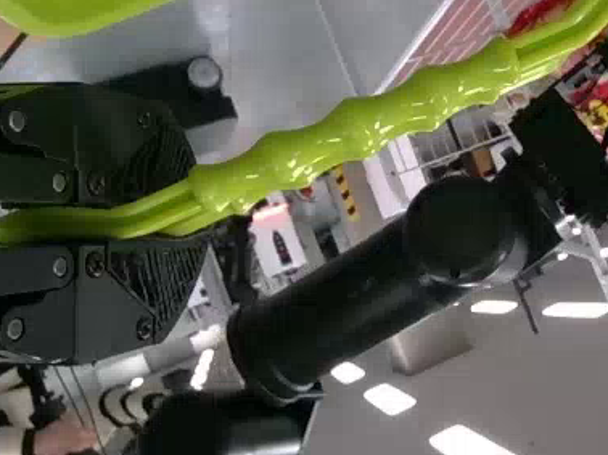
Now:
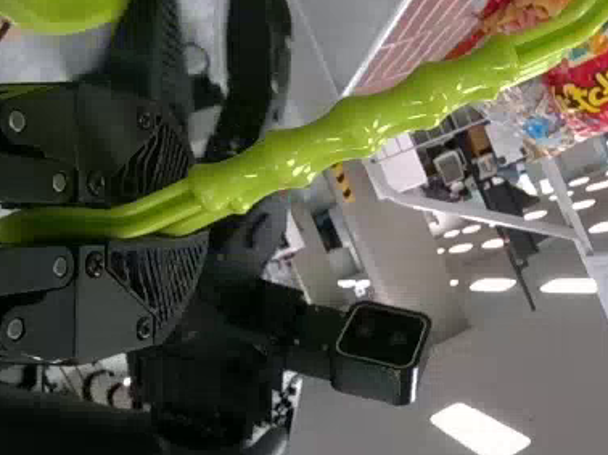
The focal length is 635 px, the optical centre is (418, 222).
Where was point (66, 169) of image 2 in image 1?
on the gripper
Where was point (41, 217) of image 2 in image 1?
on the gripper
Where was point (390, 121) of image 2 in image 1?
moved
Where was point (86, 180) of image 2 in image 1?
on the gripper
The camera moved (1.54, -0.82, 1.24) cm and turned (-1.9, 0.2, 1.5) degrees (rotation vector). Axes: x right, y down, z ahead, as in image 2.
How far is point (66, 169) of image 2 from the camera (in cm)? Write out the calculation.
In image 1: it moves with the camera, so can't triangulate
Estimated depth ~ 14.3 cm
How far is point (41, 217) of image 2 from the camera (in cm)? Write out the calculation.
In image 1: it moves with the camera, so can't triangulate
Estimated depth ~ 14.2 cm
